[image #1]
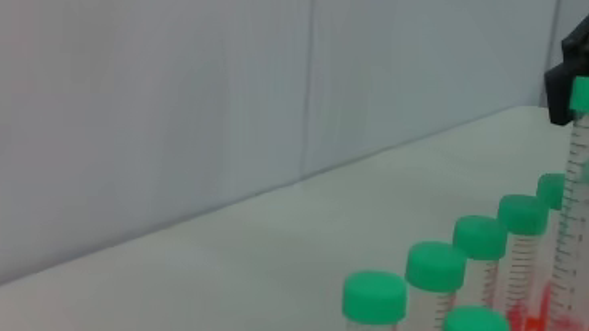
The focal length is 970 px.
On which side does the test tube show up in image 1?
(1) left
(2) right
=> 2
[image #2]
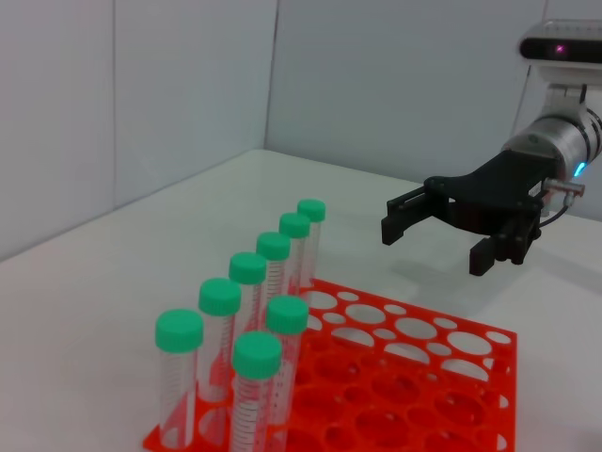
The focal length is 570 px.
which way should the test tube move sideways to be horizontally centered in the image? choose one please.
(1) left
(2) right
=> 2
